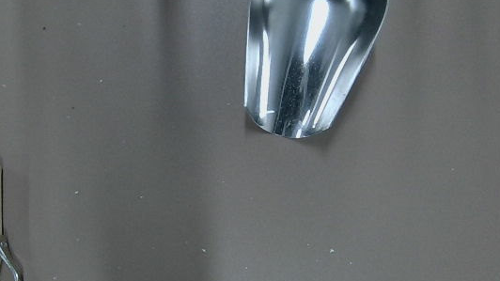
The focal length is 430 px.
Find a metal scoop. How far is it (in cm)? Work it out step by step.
Position in the image: (315, 41)
Endpoints: (246, 43), (373, 49)
Size in the image = sqrt((373 - 246)**2 + (49 - 43)**2) = 127 px
Physical size ~ 9.3 cm
Distance from the camera = focal length * physical size / size in the image = 430 * 9.3 / 127 = 31.5 cm
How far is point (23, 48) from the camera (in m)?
0.375
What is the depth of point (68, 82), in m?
0.371
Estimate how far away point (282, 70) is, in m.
0.333
